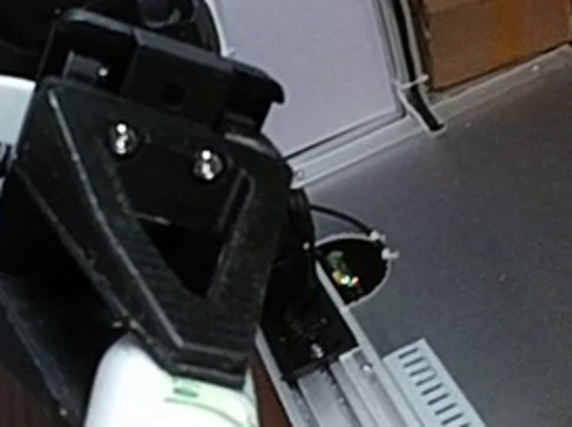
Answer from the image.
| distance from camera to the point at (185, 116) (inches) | 7.0 |
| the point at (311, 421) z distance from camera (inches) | 21.9 |
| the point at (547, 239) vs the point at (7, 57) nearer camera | point at (7, 57) |
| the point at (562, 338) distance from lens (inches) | 21.3 |
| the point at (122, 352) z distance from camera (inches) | 4.7 |
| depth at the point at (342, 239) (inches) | 27.8 |
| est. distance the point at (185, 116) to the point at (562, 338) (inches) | 18.1 |
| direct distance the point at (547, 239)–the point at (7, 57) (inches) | 21.2 |
